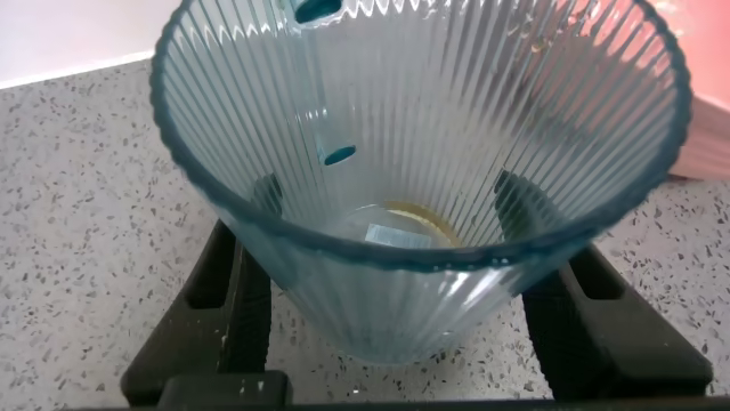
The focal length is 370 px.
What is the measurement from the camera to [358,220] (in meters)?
0.165

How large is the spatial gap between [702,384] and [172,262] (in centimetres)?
18.7

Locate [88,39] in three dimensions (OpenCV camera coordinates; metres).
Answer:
(-0.164, -0.100, 0.222)

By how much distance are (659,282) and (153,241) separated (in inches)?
9.50

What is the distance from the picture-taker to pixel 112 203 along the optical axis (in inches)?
7.54

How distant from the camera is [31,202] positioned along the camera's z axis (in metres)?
0.193

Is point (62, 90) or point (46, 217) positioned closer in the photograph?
point (46, 217)

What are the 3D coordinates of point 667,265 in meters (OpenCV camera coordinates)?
(0.146, 0.029, 0.171)

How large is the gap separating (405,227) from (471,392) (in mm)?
72

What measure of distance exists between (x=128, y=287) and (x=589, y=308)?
0.601ft

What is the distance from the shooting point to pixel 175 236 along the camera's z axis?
0.182 metres

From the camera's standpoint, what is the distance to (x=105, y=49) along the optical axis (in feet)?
0.754

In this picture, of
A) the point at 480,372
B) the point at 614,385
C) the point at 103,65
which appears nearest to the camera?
the point at 614,385

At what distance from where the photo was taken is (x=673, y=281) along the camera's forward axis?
6.61 inches

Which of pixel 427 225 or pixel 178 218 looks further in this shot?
pixel 178 218

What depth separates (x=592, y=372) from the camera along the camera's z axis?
71 millimetres

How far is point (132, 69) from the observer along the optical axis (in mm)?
236

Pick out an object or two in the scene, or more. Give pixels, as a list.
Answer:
- cup (422,171)
